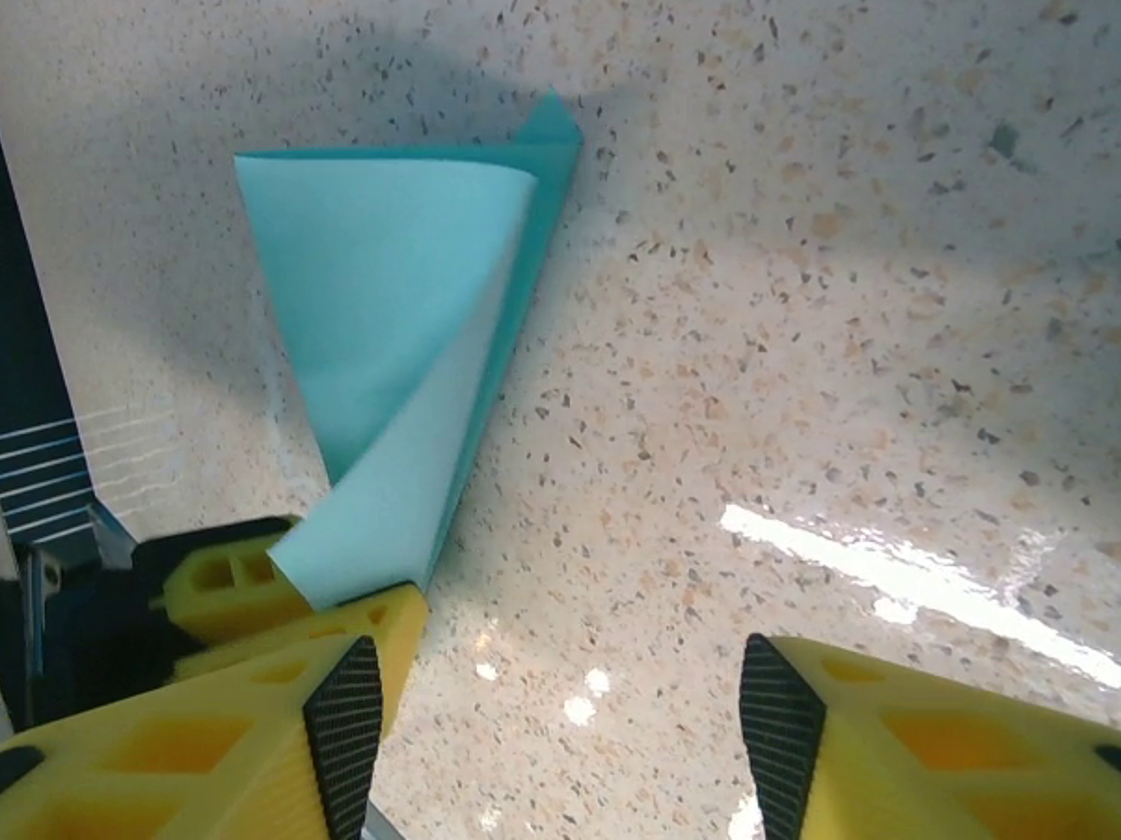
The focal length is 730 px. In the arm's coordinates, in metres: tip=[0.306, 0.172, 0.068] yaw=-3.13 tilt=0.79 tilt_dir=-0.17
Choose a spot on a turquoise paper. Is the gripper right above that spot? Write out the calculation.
Turquoise paper: at (401, 254)
Going straight down, the gripper lands at: (798, 508)
Offset right in the image ≈ -0.092 m
Offset up in the image ≈ 0.041 m
Image right, in the arm's axes = (cos(yaw), sin(yaw)) = (cos(-3.13), sin(-3.13)) = (-1.000, -0.012)
Image up, in the arm's axes = (-sin(yaw), cos(yaw)) = (0.012, -1.000)
Move = offset right · image right + offset up · image up = -0.092 · (-1.000, -0.012) + 0.041 · (0.012, -1.000) = (0.092, -0.040) m
Goal = tip + move = (0.306, 0.172) + (0.092, -0.040) = (0.398, 0.132) m
Length of the move = √(0.092² + (-0.040)²) = 0.100 m
Lined up (within 0.02 m)? 0.100 ≥ 0.02, so no
